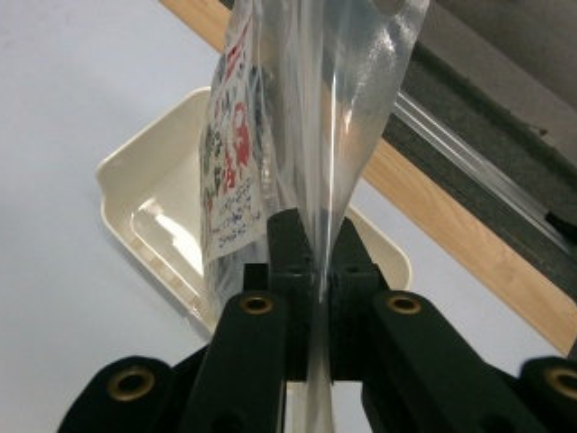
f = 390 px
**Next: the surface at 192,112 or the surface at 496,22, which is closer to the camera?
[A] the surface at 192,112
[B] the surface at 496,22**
A

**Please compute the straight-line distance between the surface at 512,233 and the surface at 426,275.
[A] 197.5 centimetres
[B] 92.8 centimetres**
B

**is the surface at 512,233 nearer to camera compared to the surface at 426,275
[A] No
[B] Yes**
A

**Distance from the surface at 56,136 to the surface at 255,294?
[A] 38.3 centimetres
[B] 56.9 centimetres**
A

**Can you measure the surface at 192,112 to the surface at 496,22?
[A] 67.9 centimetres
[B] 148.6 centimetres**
B

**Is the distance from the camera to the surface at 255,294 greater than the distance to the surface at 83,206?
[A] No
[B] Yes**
A

